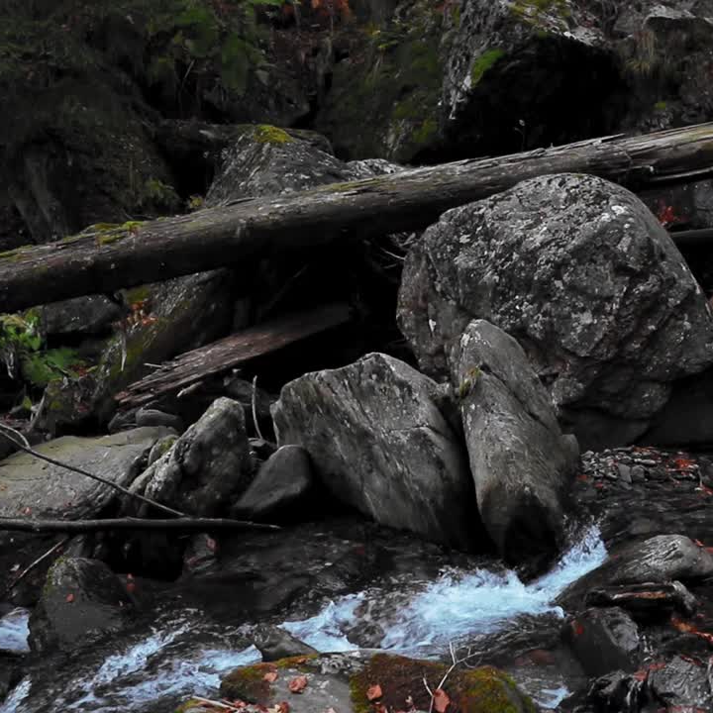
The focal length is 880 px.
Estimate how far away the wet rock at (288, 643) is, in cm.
450.4
